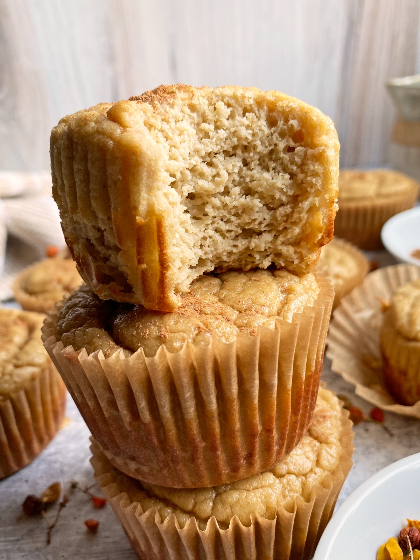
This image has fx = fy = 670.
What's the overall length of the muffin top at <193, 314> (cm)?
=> Around 6.5 centimetres
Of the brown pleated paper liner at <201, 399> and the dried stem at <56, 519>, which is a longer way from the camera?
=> The dried stem
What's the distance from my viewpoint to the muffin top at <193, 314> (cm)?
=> Around 16.0 centimetres
